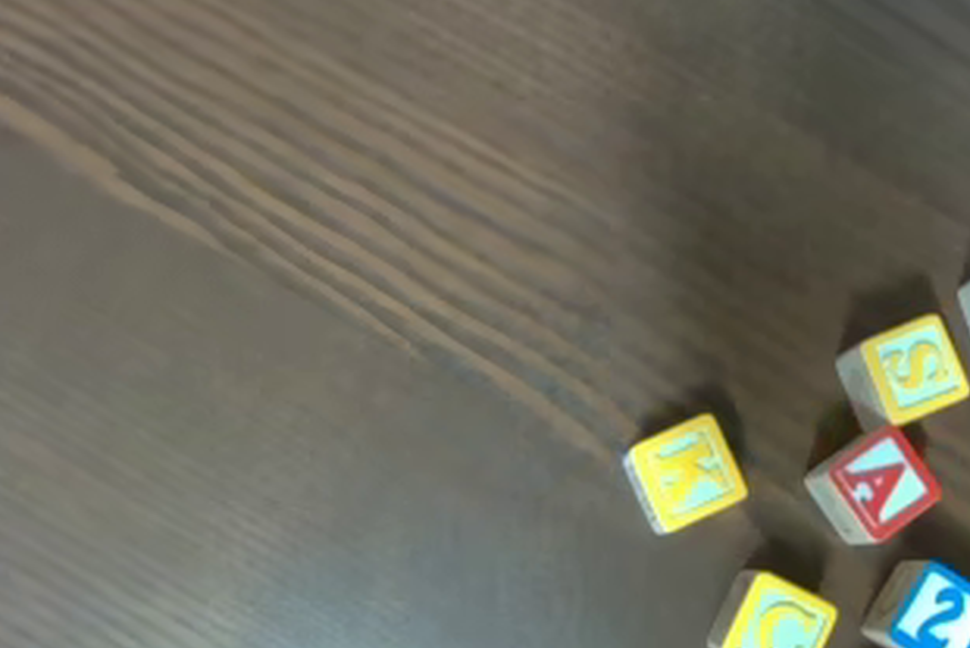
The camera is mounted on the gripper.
Going sideways from the left border of the picture to the yellowish cube @ x=905, y=380, would the path cross the yellow-faced block @ x=683, y=474's horizontal position?
[A] yes [B] no

A

Suppose the yellow-faced block @ x=683, y=474 is rotated so it points at the yellowish cube @ x=905, y=380. Does it then point left or right in the camera's view?
[A] left [B] right

B

